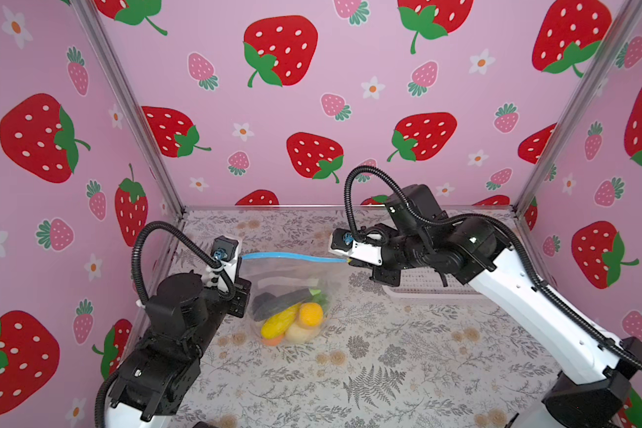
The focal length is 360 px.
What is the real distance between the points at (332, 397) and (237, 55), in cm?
86.3
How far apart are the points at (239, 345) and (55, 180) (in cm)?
54.6
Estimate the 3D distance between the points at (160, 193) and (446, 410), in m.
1.06
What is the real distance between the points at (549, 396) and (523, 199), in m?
0.92
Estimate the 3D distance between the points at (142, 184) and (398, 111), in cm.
76.4
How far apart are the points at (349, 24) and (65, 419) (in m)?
1.07
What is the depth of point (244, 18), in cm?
83.2
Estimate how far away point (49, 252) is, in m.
0.71
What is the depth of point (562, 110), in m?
1.00
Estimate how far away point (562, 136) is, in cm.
102.9
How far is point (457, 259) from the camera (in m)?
0.46
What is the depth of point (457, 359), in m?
0.91
